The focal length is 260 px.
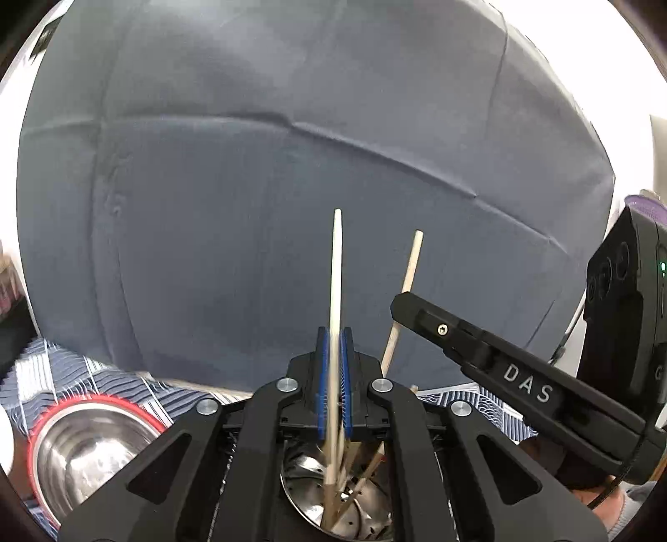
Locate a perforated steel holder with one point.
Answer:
[300, 467]

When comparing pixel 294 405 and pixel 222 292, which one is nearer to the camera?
pixel 294 405

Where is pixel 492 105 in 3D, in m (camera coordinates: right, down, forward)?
(0.187, -0.194, 0.207)

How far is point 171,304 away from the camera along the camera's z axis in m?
0.227

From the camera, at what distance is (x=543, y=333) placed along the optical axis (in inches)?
17.35

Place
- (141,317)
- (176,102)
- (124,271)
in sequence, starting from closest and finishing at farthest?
(176,102), (124,271), (141,317)

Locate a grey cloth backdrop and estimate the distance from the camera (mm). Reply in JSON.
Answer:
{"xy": [292, 166], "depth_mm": 200}

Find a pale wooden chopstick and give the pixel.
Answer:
(337, 271)

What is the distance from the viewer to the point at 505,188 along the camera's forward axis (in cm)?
25.4

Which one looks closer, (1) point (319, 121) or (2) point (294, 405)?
(2) point (294, 405)

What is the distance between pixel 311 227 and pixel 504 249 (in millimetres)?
263

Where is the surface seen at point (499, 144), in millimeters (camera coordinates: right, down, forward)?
(198, -151, 229)

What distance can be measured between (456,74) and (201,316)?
374 mm

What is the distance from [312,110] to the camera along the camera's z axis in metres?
0.183

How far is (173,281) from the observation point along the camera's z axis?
0.713ft

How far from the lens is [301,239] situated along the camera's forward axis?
0.229m

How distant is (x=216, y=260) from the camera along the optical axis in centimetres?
21.9

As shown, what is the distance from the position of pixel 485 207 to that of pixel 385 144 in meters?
0.147

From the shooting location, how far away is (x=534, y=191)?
267mm

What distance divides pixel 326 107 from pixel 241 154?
3.18 inches
